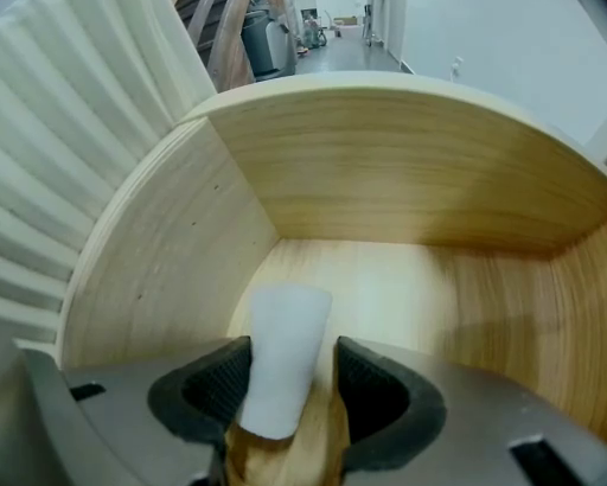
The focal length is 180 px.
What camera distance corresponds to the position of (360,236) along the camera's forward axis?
0.385ft

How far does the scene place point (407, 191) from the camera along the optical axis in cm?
7.5

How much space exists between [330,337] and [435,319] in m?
0.067

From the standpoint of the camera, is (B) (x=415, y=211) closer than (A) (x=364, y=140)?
No

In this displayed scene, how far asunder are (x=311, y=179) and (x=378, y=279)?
76 millimetres

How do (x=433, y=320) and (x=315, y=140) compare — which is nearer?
(x=315, y=140)

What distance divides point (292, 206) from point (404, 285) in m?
0.086

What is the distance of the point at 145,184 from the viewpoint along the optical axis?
47 millimetres

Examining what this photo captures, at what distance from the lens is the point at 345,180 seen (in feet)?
0.254

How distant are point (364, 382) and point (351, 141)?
0.097 meters

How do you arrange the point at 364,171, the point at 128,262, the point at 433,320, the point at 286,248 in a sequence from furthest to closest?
the point at 286,248 → the point at 433,320 → the point at 364,171 → the point at 128,262

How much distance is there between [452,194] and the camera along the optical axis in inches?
2.70

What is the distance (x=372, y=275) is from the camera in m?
0.112

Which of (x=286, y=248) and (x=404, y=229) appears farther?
(x=286, y=248)

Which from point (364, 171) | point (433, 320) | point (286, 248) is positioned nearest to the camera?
point (364, 171)

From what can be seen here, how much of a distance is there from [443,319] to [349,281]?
0.066 meters

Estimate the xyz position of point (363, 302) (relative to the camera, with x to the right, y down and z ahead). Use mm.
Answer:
(38, 37, 106)

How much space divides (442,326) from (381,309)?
0.041 m

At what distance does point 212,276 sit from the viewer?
91 millimetres

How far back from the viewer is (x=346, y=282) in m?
0.113

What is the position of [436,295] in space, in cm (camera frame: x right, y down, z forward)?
(8.6, 3.3, 9.8)

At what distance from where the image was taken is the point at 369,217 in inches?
3.85

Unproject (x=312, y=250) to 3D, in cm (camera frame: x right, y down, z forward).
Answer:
(0.6, 0.5, 12.8)
